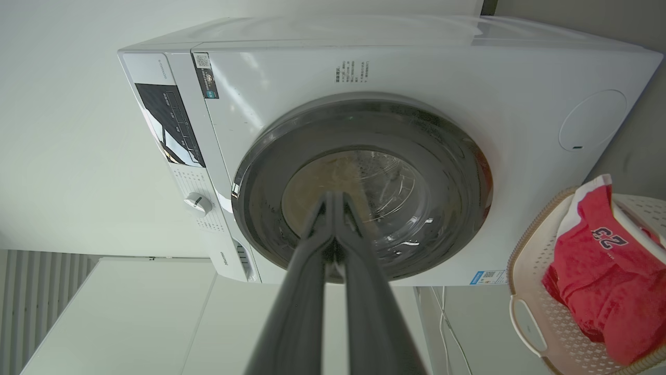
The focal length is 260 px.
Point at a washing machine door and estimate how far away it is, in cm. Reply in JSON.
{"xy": [463, 161], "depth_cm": 40.4}
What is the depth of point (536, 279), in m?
0.529
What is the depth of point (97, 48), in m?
0.873
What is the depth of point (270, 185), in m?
0.462
